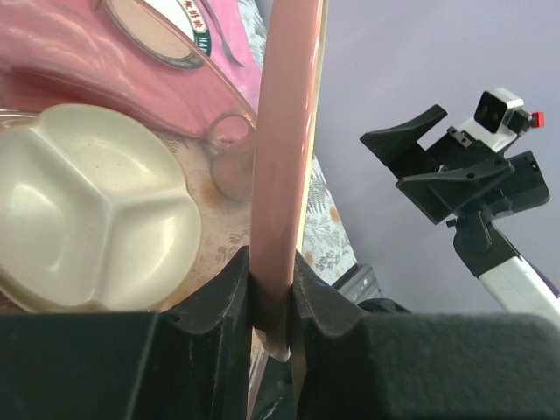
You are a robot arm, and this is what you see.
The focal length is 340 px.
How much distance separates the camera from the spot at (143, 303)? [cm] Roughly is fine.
About 31 centimeters

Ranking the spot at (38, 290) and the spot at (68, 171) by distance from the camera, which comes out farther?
The spot at (68, 171)

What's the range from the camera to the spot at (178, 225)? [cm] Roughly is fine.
About 38 centimeters

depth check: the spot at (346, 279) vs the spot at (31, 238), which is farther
The spot at (346, 279)

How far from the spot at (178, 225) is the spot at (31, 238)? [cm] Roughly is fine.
About 14 centimeters

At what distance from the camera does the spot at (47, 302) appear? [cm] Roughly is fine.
About 26 centimeters

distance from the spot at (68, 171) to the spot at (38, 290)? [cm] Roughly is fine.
About 10 centimeters

